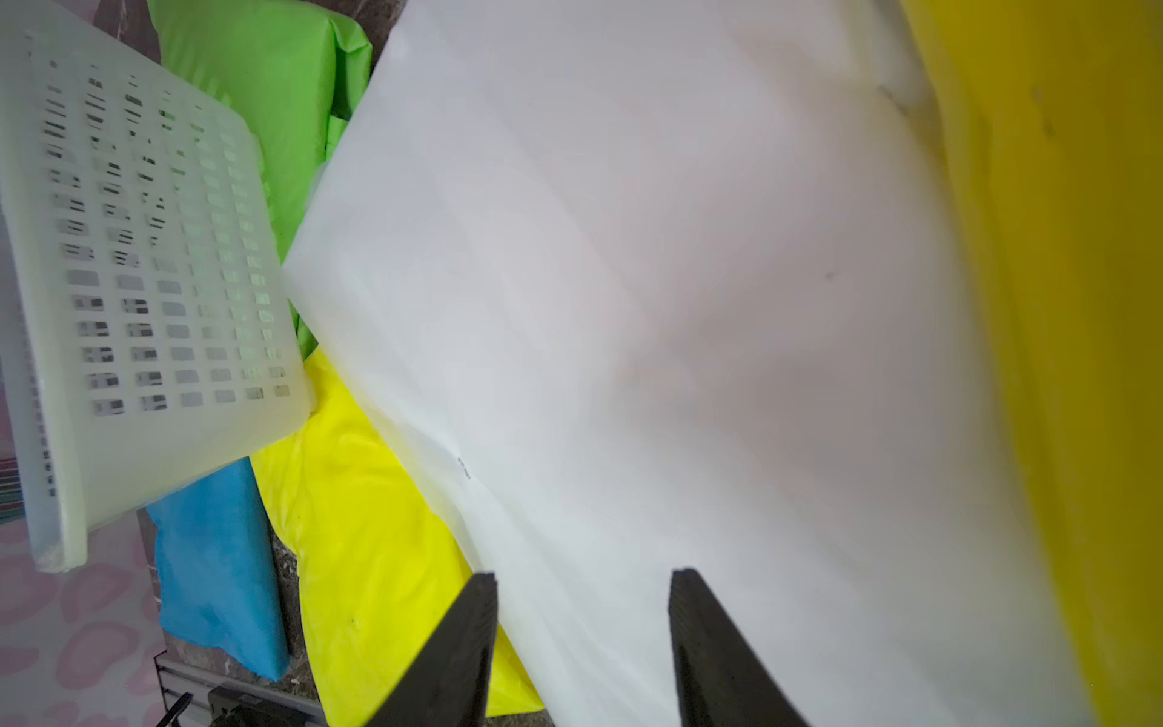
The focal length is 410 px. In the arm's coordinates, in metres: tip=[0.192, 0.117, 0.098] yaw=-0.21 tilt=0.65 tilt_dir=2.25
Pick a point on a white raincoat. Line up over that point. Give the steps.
White raincoat: pixel (629, 283)
Spot straight below the gripper: (664, 504)
Gap right in the picture ~ -0.012 m
Gap up in the picture ~ 0.073 m
Picture right, in the arm's axes = (cos(yaw), sin(yaw)) = (cos(-0.21), sin(-0.21)) = (0.978, -0.208)
Picture up, in the arm's axes = (-sin(yaw), cos(yaw)) = (0.208, 0.978)
Move = gap right * picture right + gap up * picture up = -0.012 * (0.978, -0.208) + 0.073 * (0.208, 0.978) = (0.003, 0.074) m
Target = tip + move = (0.192, 0.117) + (0.003, 0.074) = (0.195, 0.191) m
Length of the move = sqrt(0.003**2 + 0.074**2) = 0.074 m
Lined up before the move (within 0.02 m)? 0.074 >= 0.02, so no
